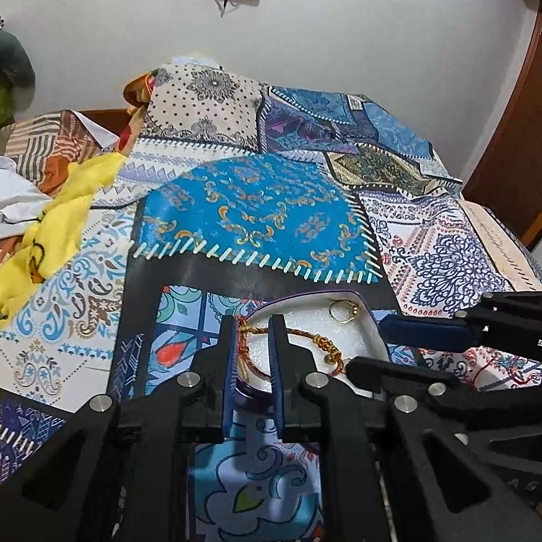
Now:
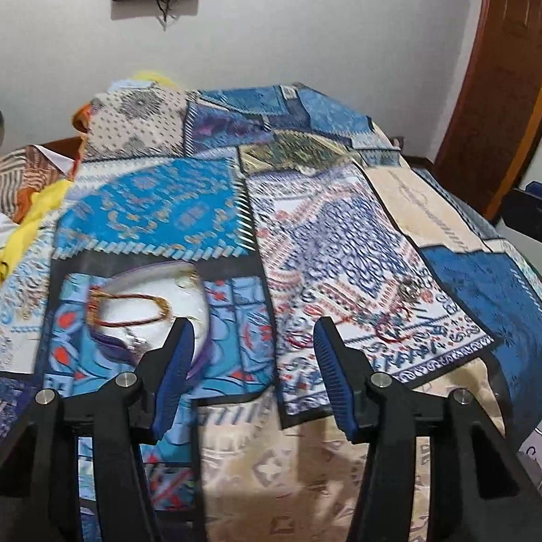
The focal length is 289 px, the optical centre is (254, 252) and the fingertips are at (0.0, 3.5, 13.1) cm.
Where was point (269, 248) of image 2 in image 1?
[396, 278]
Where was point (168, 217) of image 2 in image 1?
[284, 224]
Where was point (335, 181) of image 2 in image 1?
[443, 213]
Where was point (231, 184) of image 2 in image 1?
[341, 195]
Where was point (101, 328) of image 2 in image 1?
[255, 381]
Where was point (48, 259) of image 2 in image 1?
[124, 256]
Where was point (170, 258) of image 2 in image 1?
[302, 278]
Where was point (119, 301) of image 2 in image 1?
[260, 337]
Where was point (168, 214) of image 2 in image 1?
[284, 220]
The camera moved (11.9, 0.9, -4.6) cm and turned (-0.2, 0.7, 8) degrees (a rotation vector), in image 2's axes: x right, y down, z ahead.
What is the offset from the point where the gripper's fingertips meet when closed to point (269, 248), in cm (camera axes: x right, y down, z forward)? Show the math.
Same point in image 1: (396, 278)
Lens distortion: too large to triangulate
Depth by eye ≈ 29.9 cm
Right of the camera = (x - centre x) * depth / focal length = (269 - 254) * 29.9 / 289 = 1.6 cm
Down from the camera = (y - centre y) * depth / focal length = (248 - 252) * 29.9 / 289 = -0.4 cm
From the fingertips = (right, down, depth) - fingertips = (1.6, -0.4, 29.9) - (0.0, 3.5, 13.1) = (1.6, -3.9, 16.8) cm
Would the fingertips close on that exact spot? no
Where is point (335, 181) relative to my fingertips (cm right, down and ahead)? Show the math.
Same point in image 1: (443, 213)
Lens distortion: too large to triangulate
Depth by eye ≈ 34.7 cm
Right of the camera ≈ 10.3 cm
Down from the camera ≈ -8.9 cm
From the fingertips = (right, down, depth) - fingertips = (10.3, -8.9, 34.7) - (0.0, 3.5, 13.1) = (10.3, -12.4, 21.6) cm
Would the fingertips close on that exact spot? no
